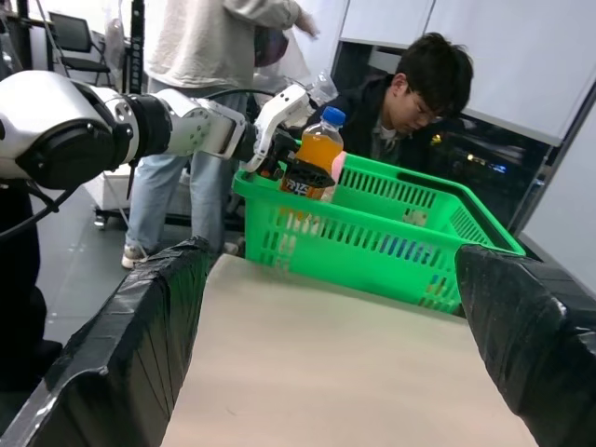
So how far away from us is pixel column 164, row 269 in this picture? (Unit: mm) 76 mm
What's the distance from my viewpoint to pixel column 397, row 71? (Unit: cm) 90.6 cm
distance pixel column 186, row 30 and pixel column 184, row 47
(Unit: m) 0.050 m
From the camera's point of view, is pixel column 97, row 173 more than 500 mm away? no
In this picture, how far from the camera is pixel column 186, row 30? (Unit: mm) 1085 mm
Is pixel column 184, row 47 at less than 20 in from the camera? no
